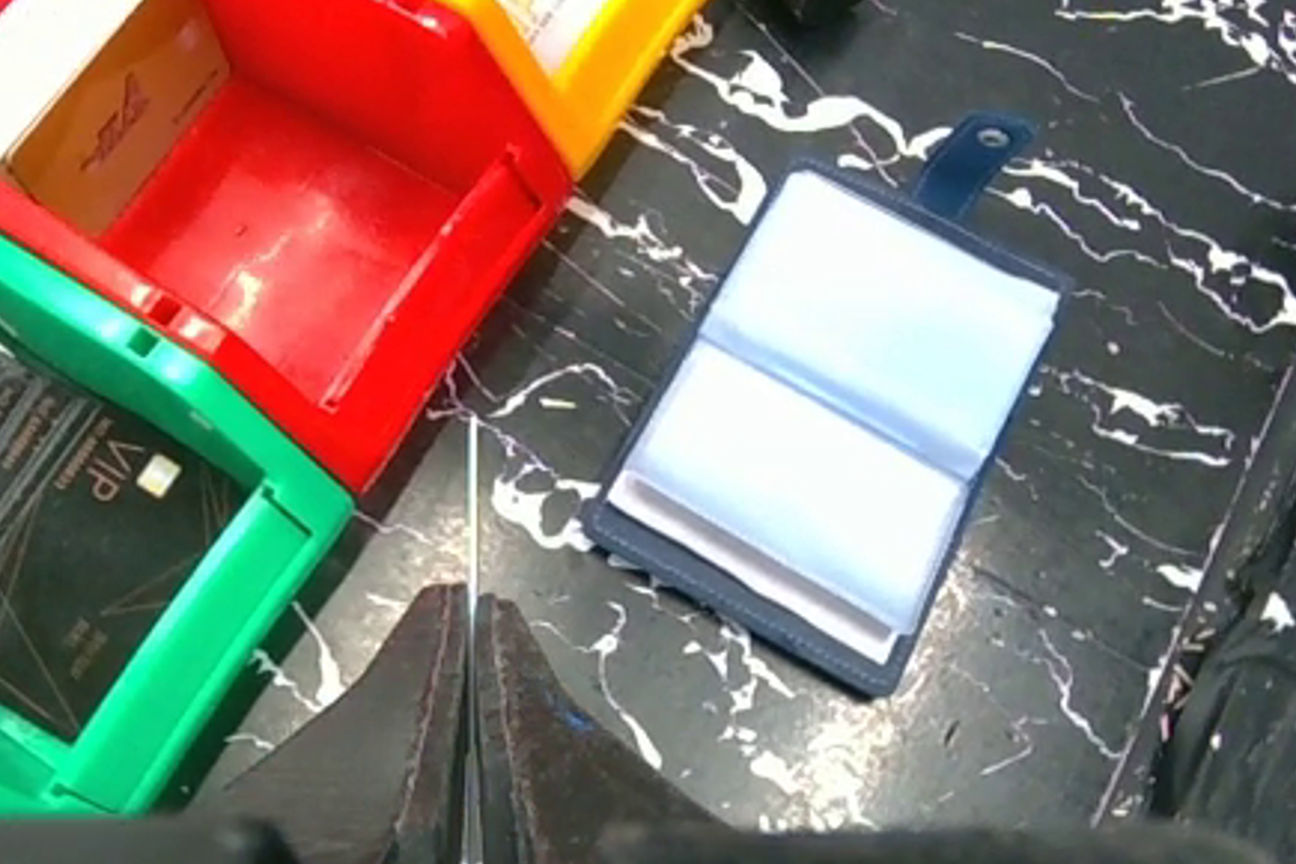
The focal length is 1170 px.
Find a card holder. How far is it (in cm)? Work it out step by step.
Position in the image: (793, 481)
Opposite edges: (731, 616), (1005, 121)
Apparent size = sqrt((1005 - 731)^2 + (616 - 121)^2) = 566 px
Physical size: about 17.4 cm
Depth = focal length * physical size / apparent size = 1170 * 17.4 / 566 = 36.0 cm
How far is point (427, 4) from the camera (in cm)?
32.2
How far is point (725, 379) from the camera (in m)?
0.364
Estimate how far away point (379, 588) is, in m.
0.355
